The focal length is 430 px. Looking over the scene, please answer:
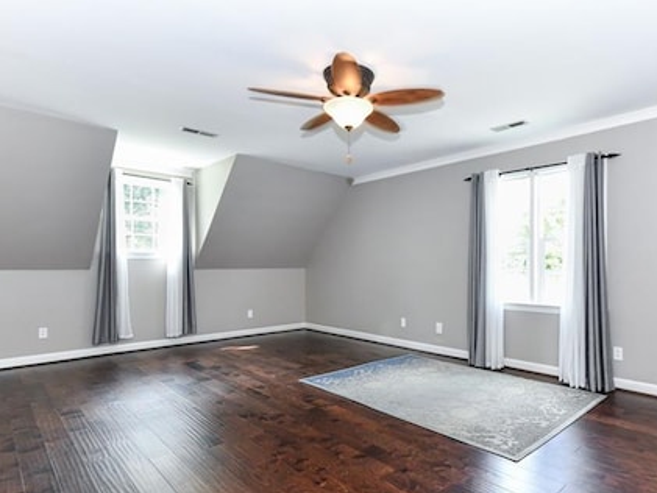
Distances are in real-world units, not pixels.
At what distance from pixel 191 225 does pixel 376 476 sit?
15.9 ft

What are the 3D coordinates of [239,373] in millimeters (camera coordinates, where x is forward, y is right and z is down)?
(4733, -917, 1369)

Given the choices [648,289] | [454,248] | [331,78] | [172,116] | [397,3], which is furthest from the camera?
[454,248]

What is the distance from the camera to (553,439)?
2.68 meters

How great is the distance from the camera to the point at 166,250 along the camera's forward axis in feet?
20.9

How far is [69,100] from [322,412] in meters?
3.25

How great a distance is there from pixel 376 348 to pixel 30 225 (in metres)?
4.21

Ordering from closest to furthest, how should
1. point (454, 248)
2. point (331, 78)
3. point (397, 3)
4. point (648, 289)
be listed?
1. point (397, 3)
2. point (331, 78)
3. point (648, 289)
4. point (454, 248)

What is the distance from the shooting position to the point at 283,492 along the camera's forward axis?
224cm

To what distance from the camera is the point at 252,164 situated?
5.74 meters

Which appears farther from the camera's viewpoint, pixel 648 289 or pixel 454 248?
pixel 454 248

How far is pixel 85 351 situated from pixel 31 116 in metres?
2.86

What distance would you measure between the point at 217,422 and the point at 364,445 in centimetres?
118

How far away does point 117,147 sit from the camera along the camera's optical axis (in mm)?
5261

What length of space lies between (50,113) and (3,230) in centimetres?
155

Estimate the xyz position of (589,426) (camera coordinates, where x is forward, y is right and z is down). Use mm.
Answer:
(2851, 1897, 1311)

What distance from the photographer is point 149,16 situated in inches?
99.5

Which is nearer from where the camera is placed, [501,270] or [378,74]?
[378,74]

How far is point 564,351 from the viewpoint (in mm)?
3889

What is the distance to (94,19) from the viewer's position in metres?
2.60

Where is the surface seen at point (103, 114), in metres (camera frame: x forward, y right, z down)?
(4.20, -1.95, -1.16)

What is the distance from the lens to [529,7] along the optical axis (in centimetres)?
219

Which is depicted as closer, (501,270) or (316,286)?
(501,270)
